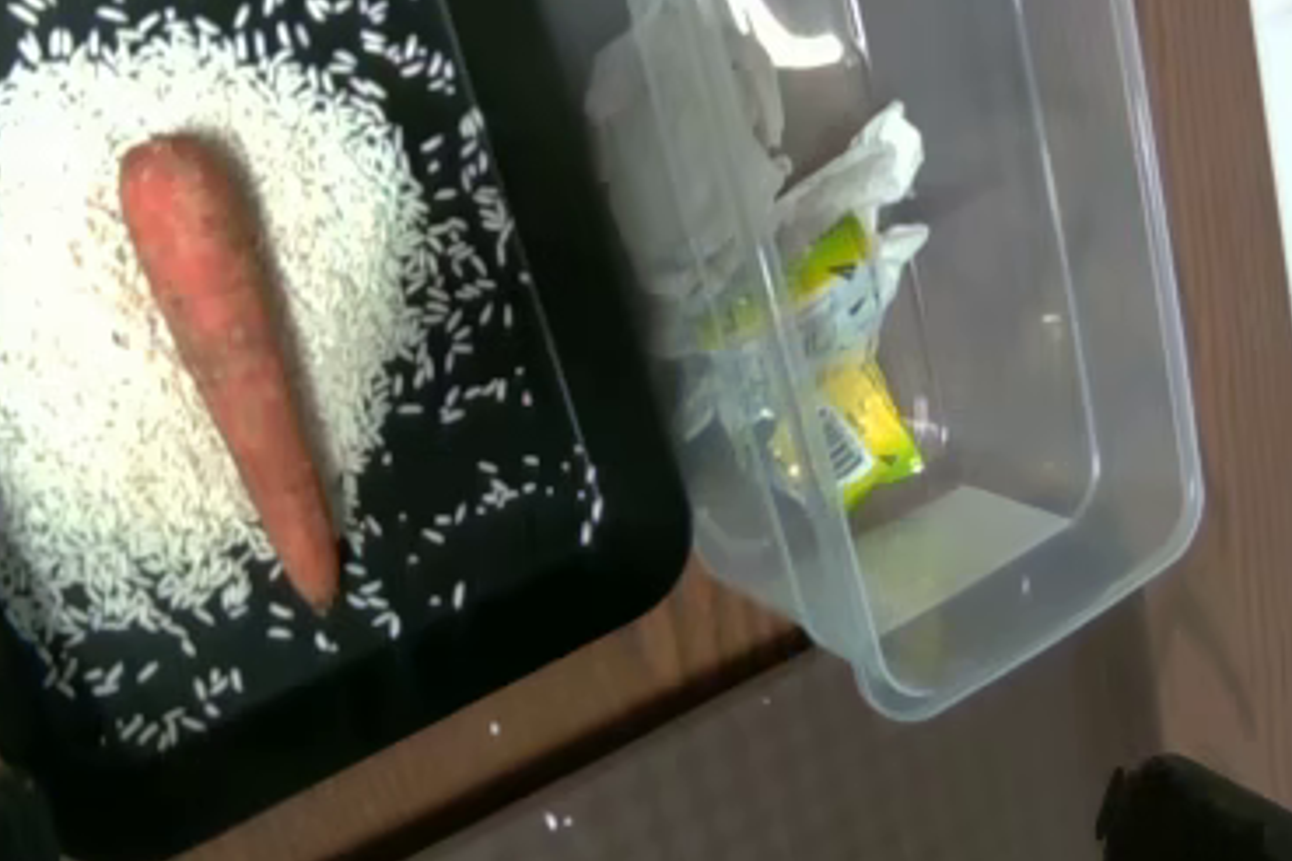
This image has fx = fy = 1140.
Operator: Does the carrot measure less than 0.01 meters from side to side? Return a boolean.
Robot: False
Operator: How long do you think the carrot is in metres? Digits only.
Robot: 0.125
